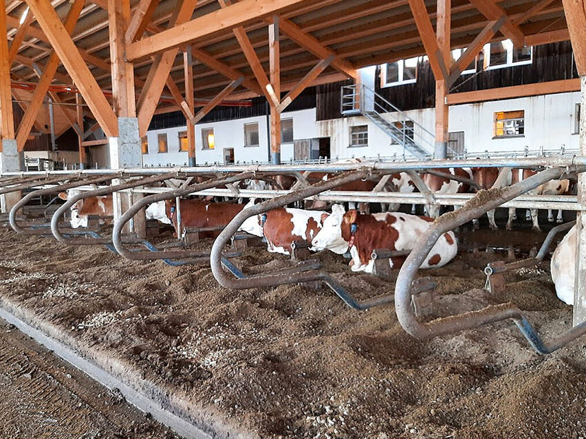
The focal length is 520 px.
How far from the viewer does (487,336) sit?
3.25 meters

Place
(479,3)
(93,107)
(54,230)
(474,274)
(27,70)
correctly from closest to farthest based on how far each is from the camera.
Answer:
1. (54,230)
2. (474,274)
3. (93,107)
4. (479,3)
5. (27,70)

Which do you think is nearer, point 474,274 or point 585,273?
point 585,273

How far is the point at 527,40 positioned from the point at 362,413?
12.6 m

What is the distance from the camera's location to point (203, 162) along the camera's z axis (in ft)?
86.5

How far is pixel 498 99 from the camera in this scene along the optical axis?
657 inches

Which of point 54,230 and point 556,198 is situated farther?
point 54,230

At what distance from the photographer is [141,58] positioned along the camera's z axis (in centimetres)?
665

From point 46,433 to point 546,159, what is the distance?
278 cm

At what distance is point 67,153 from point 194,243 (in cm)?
2843

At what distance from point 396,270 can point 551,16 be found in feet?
30.8

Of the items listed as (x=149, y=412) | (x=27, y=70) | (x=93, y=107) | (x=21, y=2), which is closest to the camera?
(x=149, y=412)

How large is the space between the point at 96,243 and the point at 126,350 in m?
1.68

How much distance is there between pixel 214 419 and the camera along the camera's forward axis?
242 cm

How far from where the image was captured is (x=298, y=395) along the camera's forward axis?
8.62ft

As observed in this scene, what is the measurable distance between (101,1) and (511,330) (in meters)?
11.0

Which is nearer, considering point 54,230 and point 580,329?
point 580,329

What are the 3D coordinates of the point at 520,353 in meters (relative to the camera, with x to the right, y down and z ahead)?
(1.27, 0.75, 2.99)

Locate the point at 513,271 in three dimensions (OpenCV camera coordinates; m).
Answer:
(2.07, 0.49, 5.03)

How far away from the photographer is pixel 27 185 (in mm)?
5371

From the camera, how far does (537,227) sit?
30.2 ft

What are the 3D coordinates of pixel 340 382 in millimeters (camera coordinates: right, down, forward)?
(247, 848, 2721)

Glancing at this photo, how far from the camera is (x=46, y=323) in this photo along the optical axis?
3779mm
